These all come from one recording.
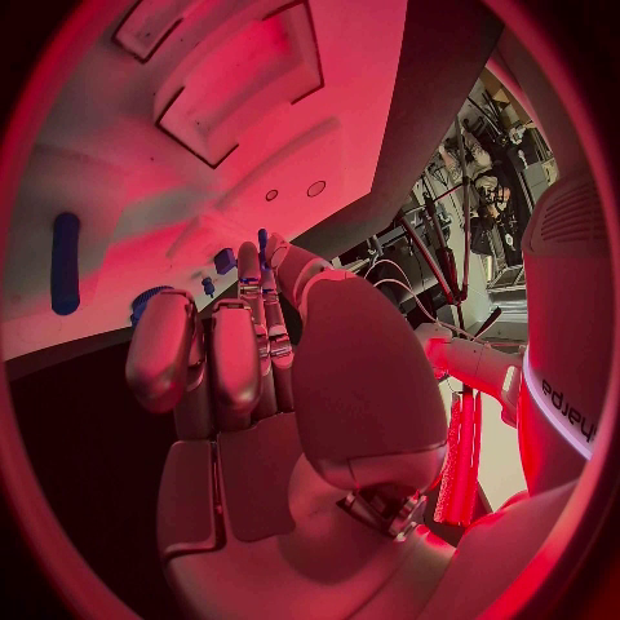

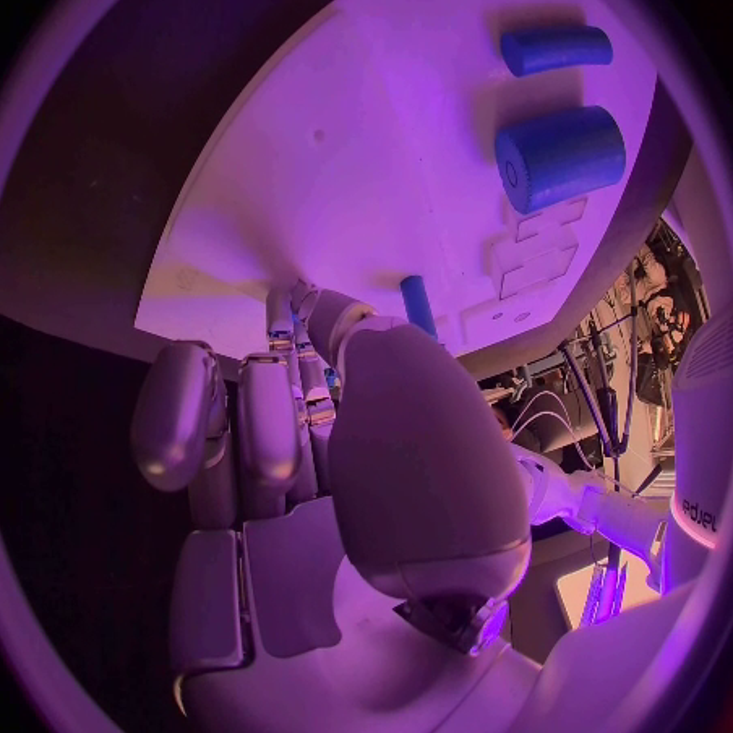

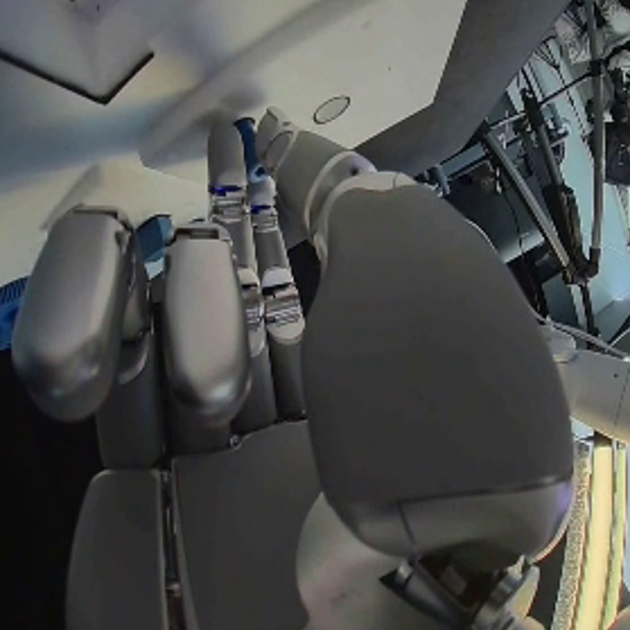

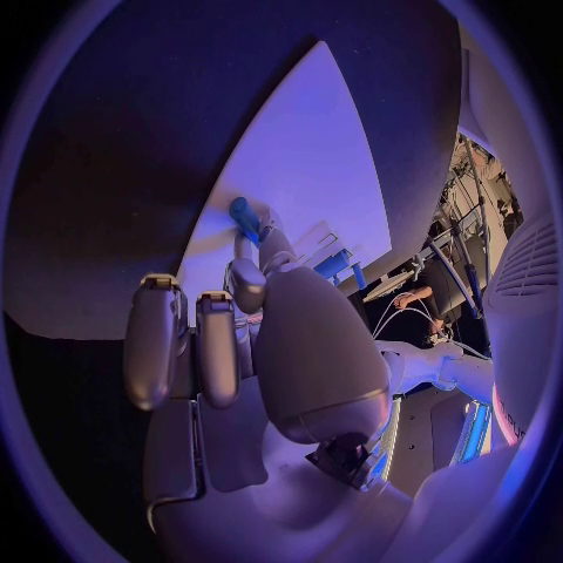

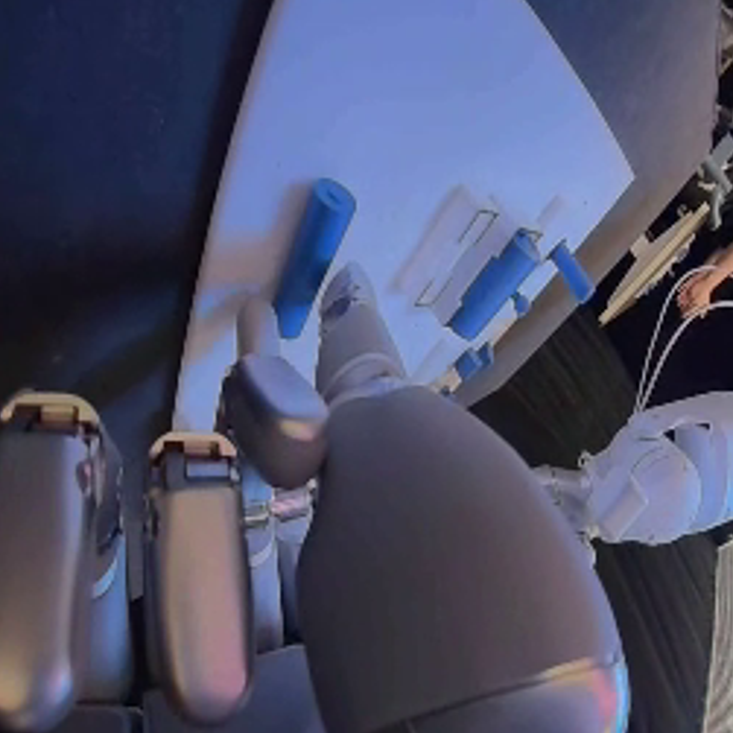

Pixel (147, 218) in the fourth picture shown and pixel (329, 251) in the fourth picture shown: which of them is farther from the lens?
pixel (329, 251) in the fourth picture shown
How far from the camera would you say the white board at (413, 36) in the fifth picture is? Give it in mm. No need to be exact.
approx. 100 millimetres
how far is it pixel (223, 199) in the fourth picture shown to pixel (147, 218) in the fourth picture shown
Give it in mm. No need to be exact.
approx. 59 millimetres
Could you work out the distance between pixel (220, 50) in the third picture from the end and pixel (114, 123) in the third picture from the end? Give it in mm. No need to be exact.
approx. 47 millimetres
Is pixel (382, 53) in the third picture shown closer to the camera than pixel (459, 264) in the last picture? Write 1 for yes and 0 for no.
1
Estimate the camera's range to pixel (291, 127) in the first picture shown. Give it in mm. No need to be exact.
approx. 94 millimetres
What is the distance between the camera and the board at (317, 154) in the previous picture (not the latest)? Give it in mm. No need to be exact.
approx. 92 millimetres
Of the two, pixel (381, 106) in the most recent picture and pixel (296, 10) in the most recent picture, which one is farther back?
pixel (381, 106) in the most recent picture
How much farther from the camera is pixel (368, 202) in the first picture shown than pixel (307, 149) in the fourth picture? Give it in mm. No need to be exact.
206 millimetres
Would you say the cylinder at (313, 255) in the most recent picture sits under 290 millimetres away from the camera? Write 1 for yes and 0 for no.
1
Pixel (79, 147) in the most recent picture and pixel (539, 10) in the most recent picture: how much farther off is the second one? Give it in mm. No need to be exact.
approx. 48 millimetres
